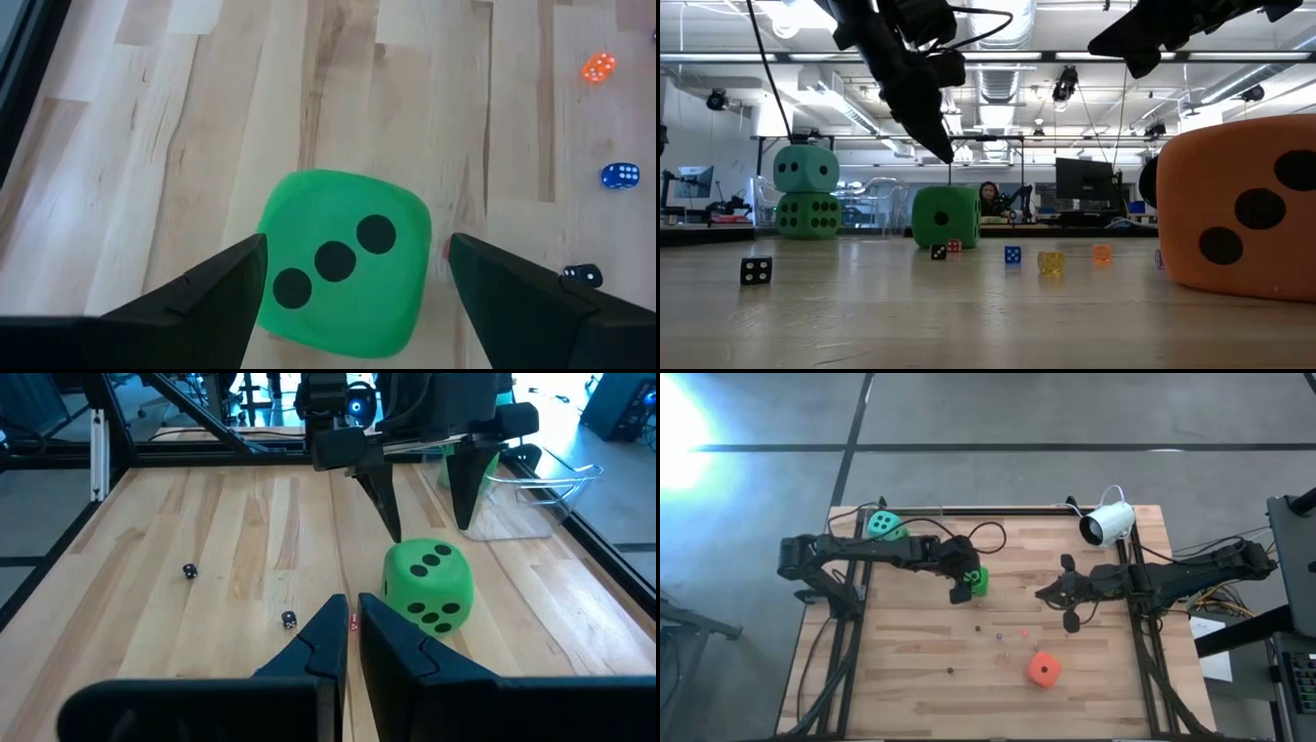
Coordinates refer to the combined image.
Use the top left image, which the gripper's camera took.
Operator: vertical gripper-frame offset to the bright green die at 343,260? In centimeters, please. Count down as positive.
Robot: +2.3
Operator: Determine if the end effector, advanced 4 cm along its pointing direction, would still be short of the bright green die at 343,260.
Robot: No
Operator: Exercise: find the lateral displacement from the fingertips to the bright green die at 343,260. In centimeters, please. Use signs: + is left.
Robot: +0.5
